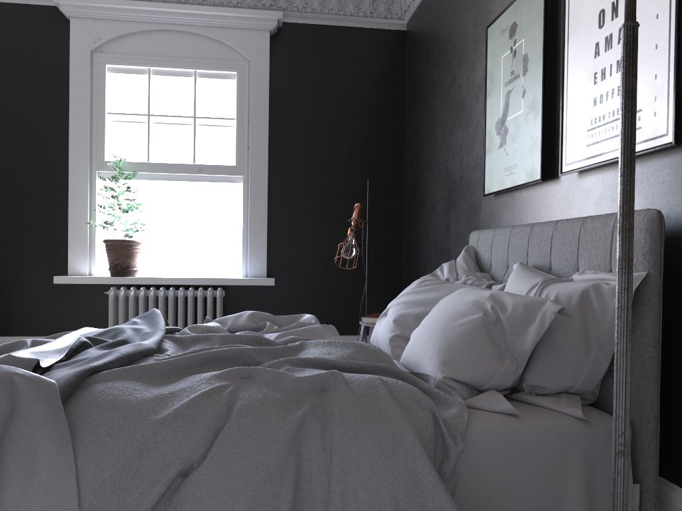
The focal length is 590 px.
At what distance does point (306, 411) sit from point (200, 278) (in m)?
3.85

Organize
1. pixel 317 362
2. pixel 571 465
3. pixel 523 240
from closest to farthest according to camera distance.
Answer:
pixel 571 465
pixel 317 362
pixel 523 240

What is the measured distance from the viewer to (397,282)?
6.08m

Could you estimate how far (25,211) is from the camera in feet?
18.3

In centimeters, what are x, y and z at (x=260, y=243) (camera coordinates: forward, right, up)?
(575, -78, 23)

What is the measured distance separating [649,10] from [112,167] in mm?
4595

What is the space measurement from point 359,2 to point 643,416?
5.11 m

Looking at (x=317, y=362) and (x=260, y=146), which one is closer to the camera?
(x=317, y=362)

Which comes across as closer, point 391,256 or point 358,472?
point 358,472

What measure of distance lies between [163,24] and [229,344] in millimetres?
4087

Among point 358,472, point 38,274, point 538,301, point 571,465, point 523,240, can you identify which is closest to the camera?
point 358,472

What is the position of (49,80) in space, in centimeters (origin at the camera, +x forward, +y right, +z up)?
(559, -276, 177)

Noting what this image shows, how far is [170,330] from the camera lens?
10.3 feet

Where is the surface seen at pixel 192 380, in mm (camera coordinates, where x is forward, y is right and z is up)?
(2046, -513, -392)

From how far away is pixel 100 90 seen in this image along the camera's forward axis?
5552 mm

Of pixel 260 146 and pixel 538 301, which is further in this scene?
pixel 260 146

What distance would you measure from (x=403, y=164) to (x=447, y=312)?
389 centimetres

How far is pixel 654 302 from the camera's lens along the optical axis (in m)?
2.01

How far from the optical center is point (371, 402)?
1.95 metres

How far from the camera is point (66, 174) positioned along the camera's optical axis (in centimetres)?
562

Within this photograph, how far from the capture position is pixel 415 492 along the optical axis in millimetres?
1721

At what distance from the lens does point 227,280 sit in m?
5.56

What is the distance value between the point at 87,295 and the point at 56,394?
4.21 metres
